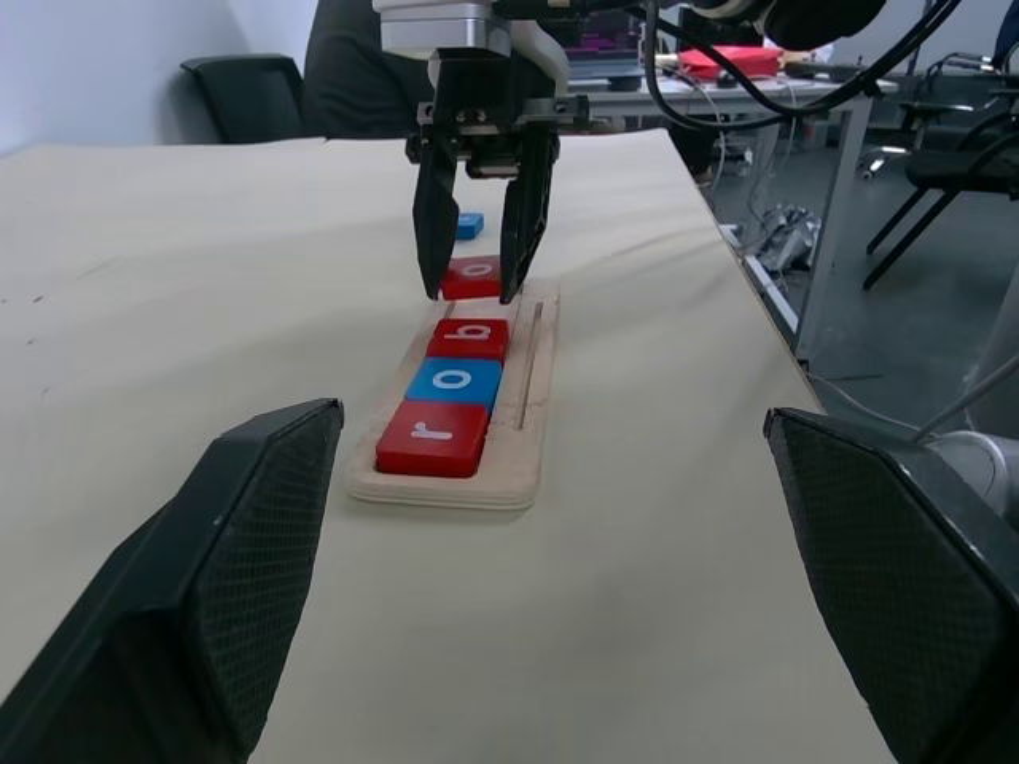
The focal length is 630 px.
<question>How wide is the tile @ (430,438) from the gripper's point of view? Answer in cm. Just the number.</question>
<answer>3.1</answer>
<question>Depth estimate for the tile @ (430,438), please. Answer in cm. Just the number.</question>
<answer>19.0</answer>
